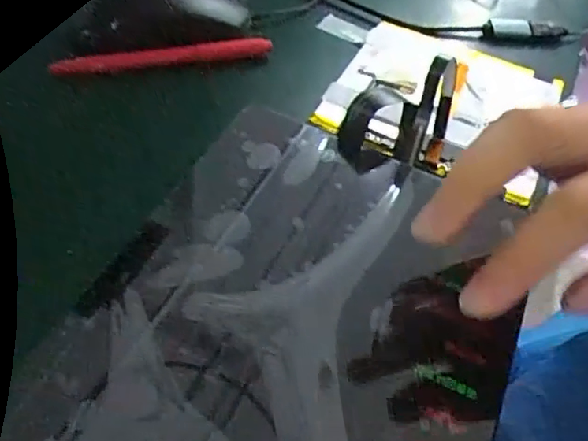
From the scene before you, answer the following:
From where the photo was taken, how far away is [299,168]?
0.254 metres

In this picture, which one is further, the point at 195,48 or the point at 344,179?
the point at 195,48

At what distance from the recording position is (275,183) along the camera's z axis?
246 mm

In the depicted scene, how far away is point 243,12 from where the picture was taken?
367 mm

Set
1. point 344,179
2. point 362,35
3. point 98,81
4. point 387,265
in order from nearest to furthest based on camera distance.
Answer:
point 387,265 → point 344,179 → point 98,81 → point 362,35

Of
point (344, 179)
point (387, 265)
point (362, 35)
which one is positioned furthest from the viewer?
point (362, 35)

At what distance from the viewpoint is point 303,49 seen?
38.5cm

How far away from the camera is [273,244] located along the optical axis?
22.6 cm

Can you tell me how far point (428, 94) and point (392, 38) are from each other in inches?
5.13

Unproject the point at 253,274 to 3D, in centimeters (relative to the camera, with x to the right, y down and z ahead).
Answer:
(-1.6, 2.1, 21.5)

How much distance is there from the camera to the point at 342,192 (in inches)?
9.70

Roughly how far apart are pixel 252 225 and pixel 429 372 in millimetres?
91

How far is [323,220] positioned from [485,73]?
0.614ft

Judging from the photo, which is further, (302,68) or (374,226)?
(302,68)

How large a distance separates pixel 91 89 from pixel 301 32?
0.148 m

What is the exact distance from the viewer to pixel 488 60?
369 millimetres

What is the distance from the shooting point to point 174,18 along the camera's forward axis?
1.148 ft

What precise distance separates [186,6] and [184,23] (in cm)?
1.0

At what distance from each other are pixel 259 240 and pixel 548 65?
1.003 ft

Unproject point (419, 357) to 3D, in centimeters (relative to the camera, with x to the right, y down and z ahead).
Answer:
(4.6, 5.0, 20.1)

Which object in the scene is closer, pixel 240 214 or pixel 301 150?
pixel 240 214

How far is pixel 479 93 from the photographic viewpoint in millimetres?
344

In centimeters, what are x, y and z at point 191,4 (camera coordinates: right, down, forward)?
(-6.5, -13.7, 34.6)
